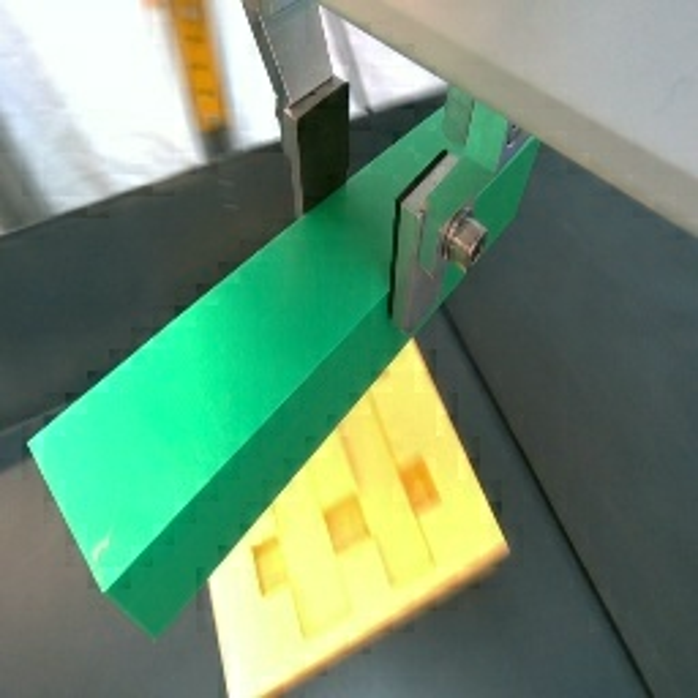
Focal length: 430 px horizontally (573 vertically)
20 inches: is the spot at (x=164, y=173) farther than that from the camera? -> no
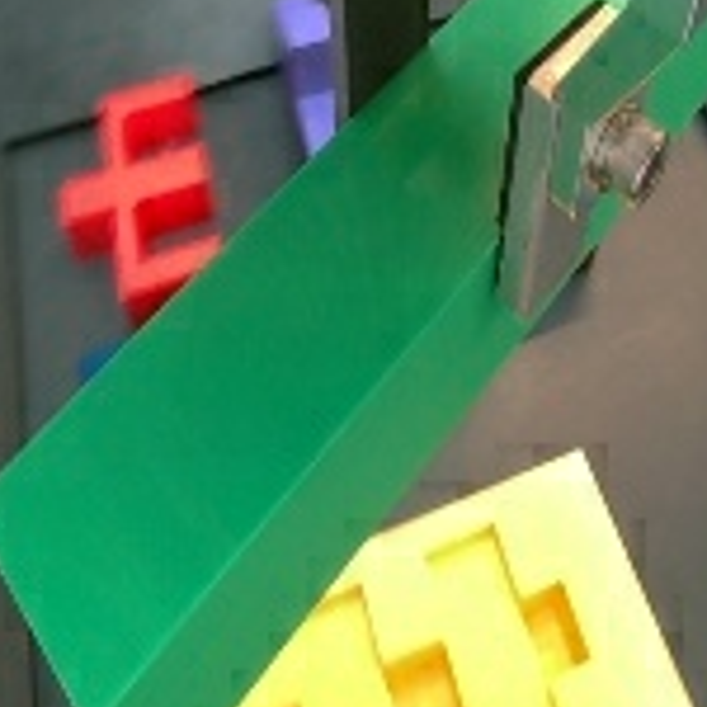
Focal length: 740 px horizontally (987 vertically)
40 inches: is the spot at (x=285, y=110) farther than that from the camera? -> no
